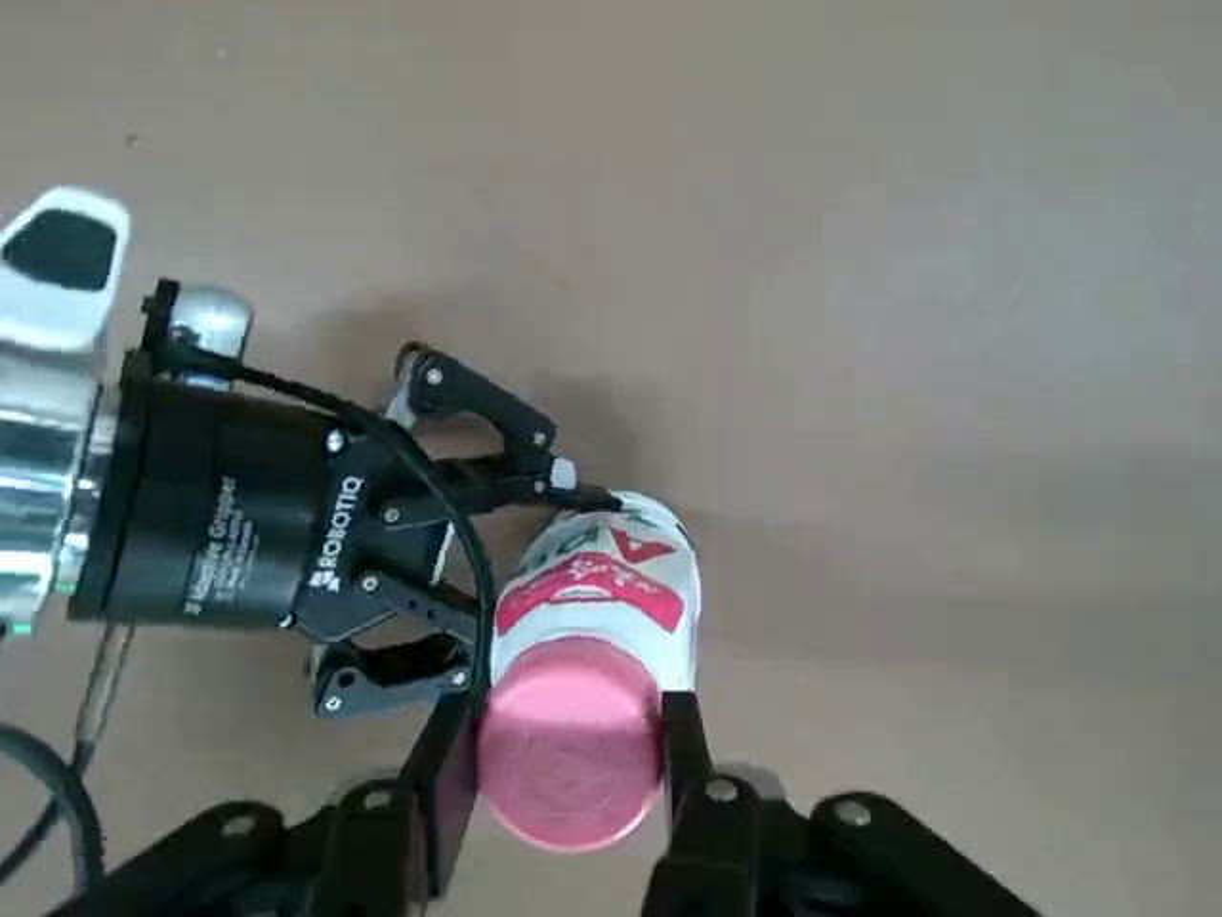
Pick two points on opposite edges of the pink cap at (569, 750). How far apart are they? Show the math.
True size ≈ 3.9 cm
Opposite edges: (569, 639), (569, 851)
Size in the image = 851 - 639 = 212 px
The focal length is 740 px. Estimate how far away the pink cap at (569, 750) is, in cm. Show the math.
Distance from the camera = focal length * true size / size in the image = 740 * 3.9 / 212 = 13.6 cm
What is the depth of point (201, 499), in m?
0.202
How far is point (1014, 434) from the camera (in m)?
0.329
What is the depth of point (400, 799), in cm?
10.7
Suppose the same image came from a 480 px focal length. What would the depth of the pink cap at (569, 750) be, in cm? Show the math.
Distance from the camera = focal length * true size / size in the image = 480 * 3.9 / 212 = 8.8 cm
